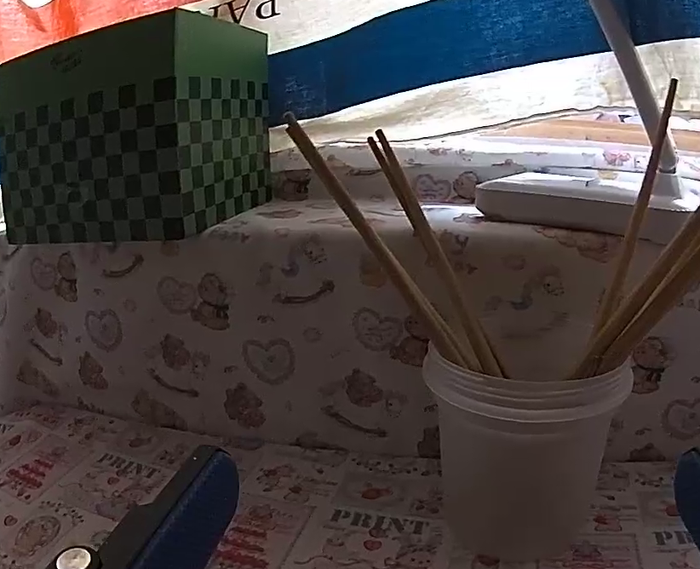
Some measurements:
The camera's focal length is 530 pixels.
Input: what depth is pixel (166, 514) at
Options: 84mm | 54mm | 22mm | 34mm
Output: 84mm
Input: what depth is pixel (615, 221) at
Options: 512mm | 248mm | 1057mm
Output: 248mm
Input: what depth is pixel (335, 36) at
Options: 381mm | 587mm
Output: 381mm
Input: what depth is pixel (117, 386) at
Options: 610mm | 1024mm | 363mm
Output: 363mm
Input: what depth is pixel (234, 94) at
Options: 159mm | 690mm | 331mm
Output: 331mm
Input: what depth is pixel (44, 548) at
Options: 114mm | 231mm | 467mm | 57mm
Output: 231mm
